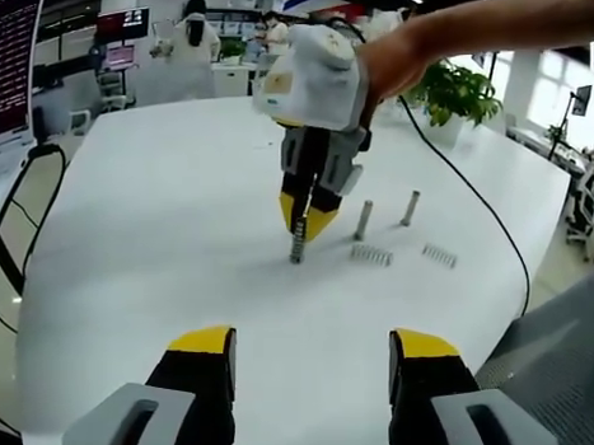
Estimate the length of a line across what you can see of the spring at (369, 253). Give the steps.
True size ≈ 5.4 cm
Edges: (351, 250), (391, 258)
Size in the image = √((391 − 351)² + (258 − 250)²) = 41 px
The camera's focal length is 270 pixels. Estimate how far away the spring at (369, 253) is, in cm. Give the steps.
Distance = focal length × true size ÷ size in the image = 270 × 5.4 ÷ 41 = 35.6 cm
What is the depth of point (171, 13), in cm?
369.6
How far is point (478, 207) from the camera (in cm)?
50.7
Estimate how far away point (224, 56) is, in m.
3.139
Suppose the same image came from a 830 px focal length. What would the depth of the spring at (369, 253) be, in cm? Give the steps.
Distance = focal length × true size ÷ size in the image = 830 × 5.4 ÷ 41 = 109.3 cm
